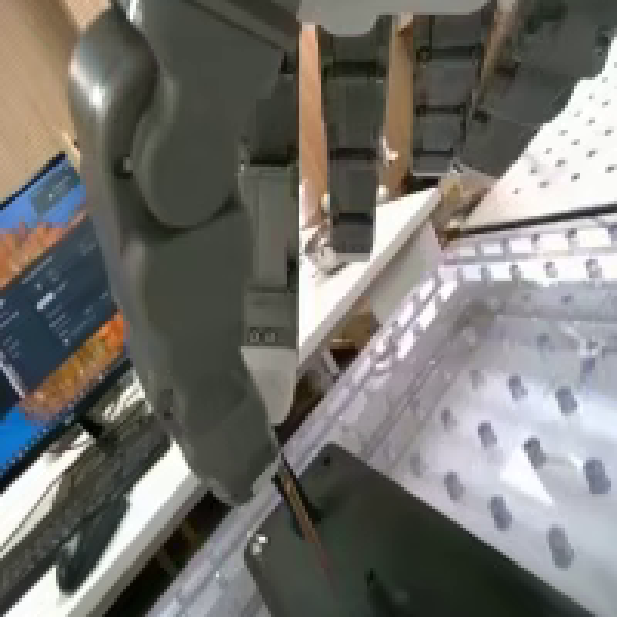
A string stretched from pixel [584, 362] to pixel [368, 510] would measure 10.8 cm.
A string stretched from pixel [7, 584] to pixel [399, 433] would measure 70.3 cm.
A string stretched from pixel [399, 328] to pixel [294, 559] would measure 15.6 cm.
Subtracting the depth of pixel [294, 559] from that of pixel [399, 328] gives 11.2 cm.
Comparing pixel [368, 510] and pixel [7, 584], the smaller distance from the camera belongs to pixel [368, 510].
